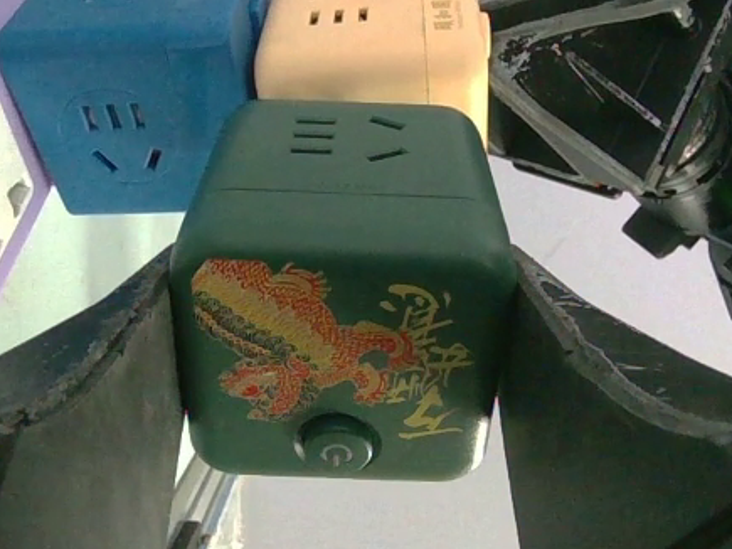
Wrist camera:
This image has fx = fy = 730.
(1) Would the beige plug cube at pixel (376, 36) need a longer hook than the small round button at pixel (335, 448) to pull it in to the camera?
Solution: yes
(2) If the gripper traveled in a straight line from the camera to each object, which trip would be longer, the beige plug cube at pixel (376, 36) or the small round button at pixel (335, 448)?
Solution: the beige plug cube
